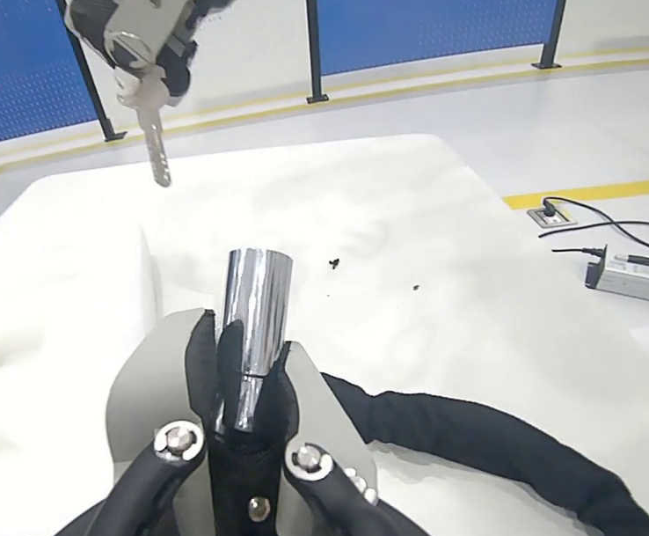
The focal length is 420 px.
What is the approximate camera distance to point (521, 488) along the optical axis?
21.3 cm

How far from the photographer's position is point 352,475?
82 mm

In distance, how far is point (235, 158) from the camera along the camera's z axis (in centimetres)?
62.7

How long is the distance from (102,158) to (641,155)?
109.84 inches

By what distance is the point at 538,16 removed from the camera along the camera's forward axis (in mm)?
2958

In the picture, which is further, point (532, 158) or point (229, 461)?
point (532, 158)

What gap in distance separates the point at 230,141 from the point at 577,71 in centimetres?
220.1

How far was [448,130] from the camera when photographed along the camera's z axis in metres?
2.430

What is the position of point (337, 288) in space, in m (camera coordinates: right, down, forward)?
(0.010, 0.017, 0.362)

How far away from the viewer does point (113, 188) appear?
556mm

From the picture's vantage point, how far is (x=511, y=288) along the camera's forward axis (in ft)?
1.178

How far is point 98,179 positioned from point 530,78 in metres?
3.047

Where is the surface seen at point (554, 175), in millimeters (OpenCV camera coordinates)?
(918, -360, 1952)

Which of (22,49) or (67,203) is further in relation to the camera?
(22,49)

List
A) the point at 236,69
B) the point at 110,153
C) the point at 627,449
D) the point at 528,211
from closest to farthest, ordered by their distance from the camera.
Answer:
the point at 627,449
the point at 528,211
the point at 110,153
the point at 236,69

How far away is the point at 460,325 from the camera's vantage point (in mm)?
322

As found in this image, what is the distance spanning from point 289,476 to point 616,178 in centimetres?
218.8

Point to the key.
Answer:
[157,143]
